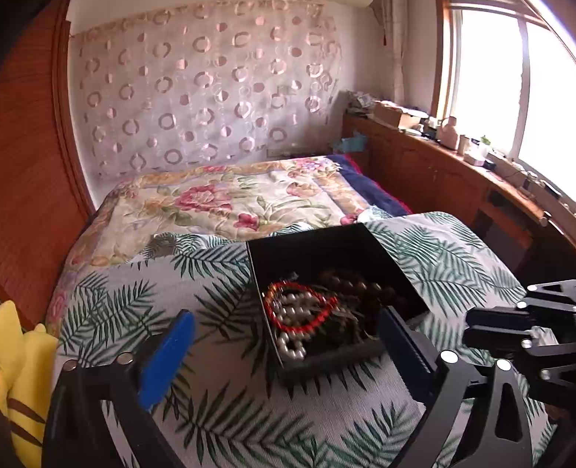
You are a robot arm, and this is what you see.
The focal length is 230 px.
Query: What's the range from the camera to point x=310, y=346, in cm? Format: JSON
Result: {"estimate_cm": 18.5}
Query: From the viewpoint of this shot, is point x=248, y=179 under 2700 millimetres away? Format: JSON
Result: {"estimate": true}
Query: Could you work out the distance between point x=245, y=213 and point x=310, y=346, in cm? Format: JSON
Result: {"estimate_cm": 74.3}
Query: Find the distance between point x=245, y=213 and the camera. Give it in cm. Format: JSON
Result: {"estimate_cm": 88.1}
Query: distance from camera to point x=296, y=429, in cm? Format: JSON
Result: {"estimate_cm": 12.8}
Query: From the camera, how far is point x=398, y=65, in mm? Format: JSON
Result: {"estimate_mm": 1436}
